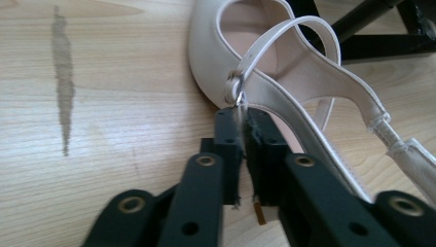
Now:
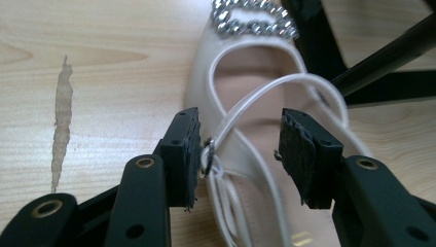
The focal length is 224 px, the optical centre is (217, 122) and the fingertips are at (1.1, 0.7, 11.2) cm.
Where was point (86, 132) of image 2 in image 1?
[91, 85]
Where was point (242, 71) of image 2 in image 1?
[239, 25]
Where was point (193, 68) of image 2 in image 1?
[194, 22]
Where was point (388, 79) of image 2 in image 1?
[352, 41]
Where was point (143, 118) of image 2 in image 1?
[146, 72]
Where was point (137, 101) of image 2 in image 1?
[138, 55]
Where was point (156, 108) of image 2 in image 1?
[158, 62]
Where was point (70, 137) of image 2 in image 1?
[75, 90]
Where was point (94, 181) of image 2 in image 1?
[105, 133]
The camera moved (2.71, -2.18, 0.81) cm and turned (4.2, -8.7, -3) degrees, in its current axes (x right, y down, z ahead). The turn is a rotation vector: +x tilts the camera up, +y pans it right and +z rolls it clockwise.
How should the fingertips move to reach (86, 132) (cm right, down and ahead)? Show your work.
In image 1: (91, 85)
Lens distortion: small
With the camera's turn undone = (91, 85) rotated by (-4.2, 8.7, 3) degrees = (135, 98)
Shift in x = 135 - 86 = 49 px
Pixels from centre = 135 - 217 = -82 px
Depth = (focal length * move right - pixels from centre * move ahead) / shift = (224 * 2.71 - (-82) * 0.81) / 49 = (607.04 - (-66.42)) / 49 = 673.46 / 49 = 13.7 cm
Right of the camera = (x - centre x) * depth / focal length = (86 - 217) * 13.7 / 224 = -8.0 cm
Down from the camera = (y - centre y) * depth / focal length = (132 - 122) * 13.7 / 224 = 0.6 cm
From the fingertips = (right, down, depth) - fingertips = (-8.0, 0.6, 13.7) - (1.1, 0.7, 11.2) = (-9.1, -0.1, 2.5) cm
Between the fingers? no
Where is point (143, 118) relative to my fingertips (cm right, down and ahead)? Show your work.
In image 1: (146, 72)
Lens distortion: small
With the camera's turn undone = (146, 72) rotated by (-4.2, 8.7, 3) degrees = (185, 88)
Shift in x = 185 - 143 = 42 px
Pixels from centre = 185 - 217 = -32 px
Depth = (focal length * move right - pixels from centre * move ahead) / shift = (224 * 2.71 - (-32) * 0.81) / 42 = (607.04 - (-25.92)) / 42 = 632.96 / 42 = 15.1 cm
Right of the camera = (x - centre x) * depth / focal length = (143 - 217) * 15.1 / 224 = -5.0 cm
Down from the camera = (y - centre y) * depth / focal length = (118 - 122) * 15.1 / 224 = -0.3 cm
From the fingertips = (right, down, depth) - fingertips = (-5.0, -0.3, 15.1) - (1.1, 0.7, 11.2) = (-6.1, -1.0, 3.9) cm
Between the fingers? no
